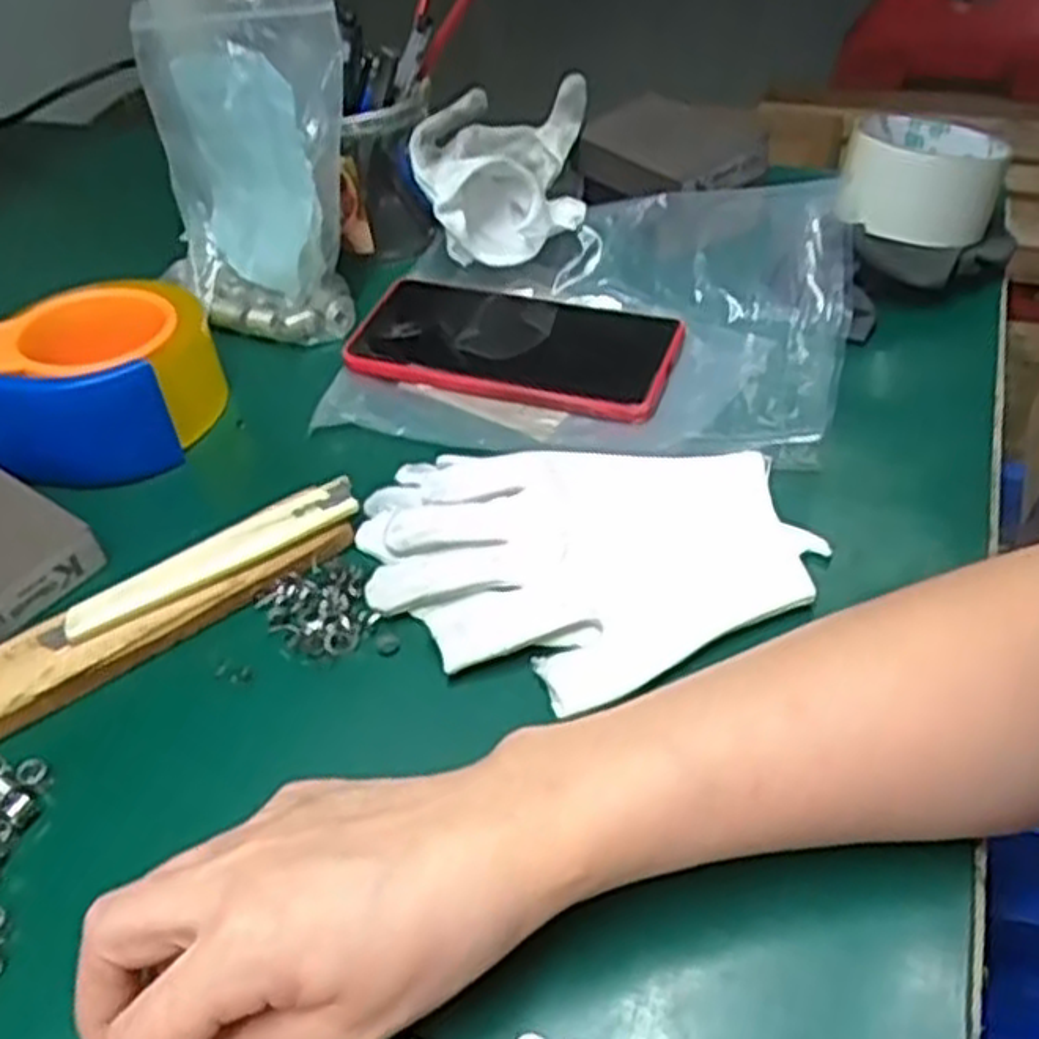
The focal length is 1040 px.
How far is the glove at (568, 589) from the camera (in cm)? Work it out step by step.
Endpoints: (358, 549), (832, 551)
Physical size ≈ 19.1 cm
Apparent size = √((832 − 358)² + (551 − 549)²) = 474 px
Distance from the camera = focal length × physical size ÷ apparent size = 1040 × 19.1 ÷ 474 = 41.9 cm
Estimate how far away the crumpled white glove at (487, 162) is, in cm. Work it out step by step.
Endpoints: (482, 89), (482, 265)
Physical size ≈ 10.2 cm
Apparent size = 265 − 89 = 176 px
Distance from the camera = focal length × physical size ÷ apparent size = 1040 × 10.2 ÷ 176 = 60.3 cm
